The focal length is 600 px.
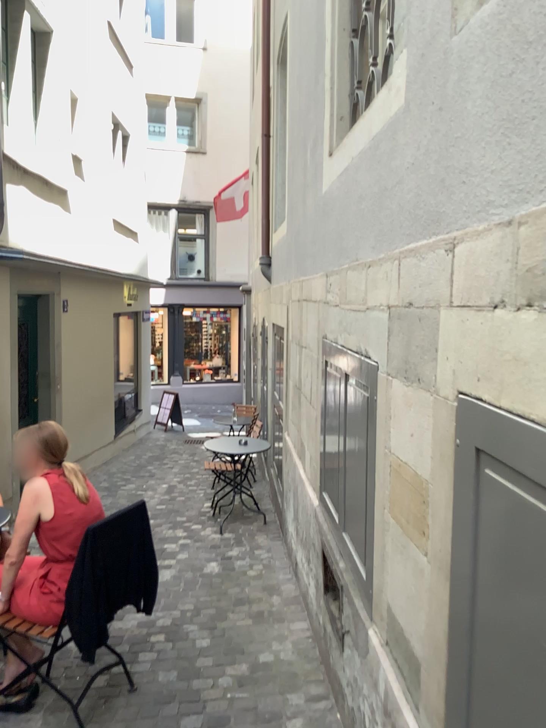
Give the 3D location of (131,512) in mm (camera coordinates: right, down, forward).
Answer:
(-619, 647, 2605)

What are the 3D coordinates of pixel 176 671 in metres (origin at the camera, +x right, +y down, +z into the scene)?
(-0.47, 1.47, 2.87)

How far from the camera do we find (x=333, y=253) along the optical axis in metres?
2.81

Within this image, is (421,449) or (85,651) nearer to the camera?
(421,449)

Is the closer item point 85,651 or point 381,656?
point 381,656

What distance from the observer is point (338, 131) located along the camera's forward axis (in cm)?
283

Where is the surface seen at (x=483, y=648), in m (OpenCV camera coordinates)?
(0.40, 0.55, 1.15)

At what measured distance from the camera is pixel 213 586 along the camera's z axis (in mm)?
3939

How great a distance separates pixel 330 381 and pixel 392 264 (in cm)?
113

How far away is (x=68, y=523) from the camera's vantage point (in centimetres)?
248

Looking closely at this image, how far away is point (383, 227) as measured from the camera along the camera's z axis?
1.90m

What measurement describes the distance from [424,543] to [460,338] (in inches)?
21.3

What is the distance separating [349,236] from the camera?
7.99 feet

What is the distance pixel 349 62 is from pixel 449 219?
5.93 ft

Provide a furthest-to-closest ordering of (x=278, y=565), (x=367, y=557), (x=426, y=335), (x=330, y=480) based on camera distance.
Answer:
(x=278, y=565) > (x=330, y=480) > (x=367, y=557) > (x=426, y=335)

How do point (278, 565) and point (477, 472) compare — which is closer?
point (477, 472)

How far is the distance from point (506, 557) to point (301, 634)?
2402 mm

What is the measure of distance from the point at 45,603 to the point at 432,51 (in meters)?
2.43

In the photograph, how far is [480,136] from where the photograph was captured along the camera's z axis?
46.6 inches

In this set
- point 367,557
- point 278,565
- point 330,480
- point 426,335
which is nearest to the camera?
point 426,335

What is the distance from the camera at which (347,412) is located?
244 centimetres

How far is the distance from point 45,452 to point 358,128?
1839mm

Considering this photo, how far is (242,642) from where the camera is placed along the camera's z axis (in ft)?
10.3
